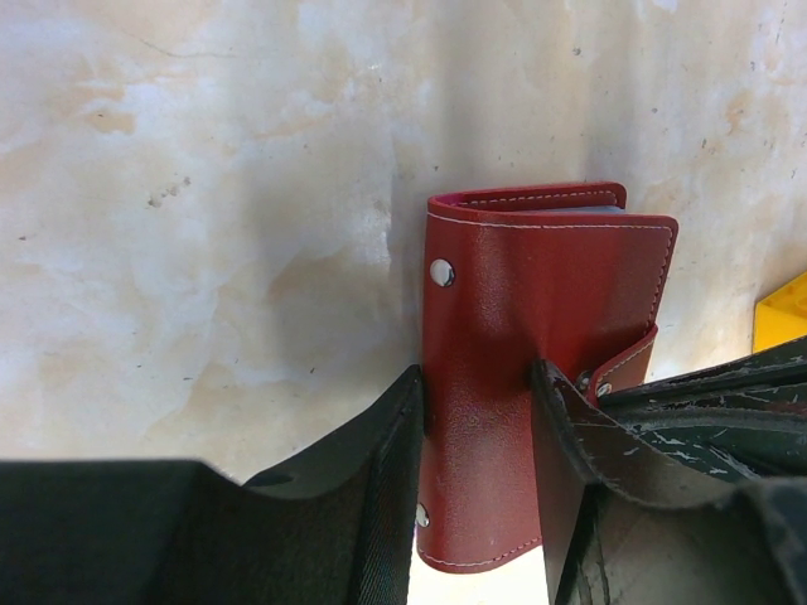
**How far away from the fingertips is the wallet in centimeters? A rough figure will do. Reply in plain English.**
Distance is 4 cm.

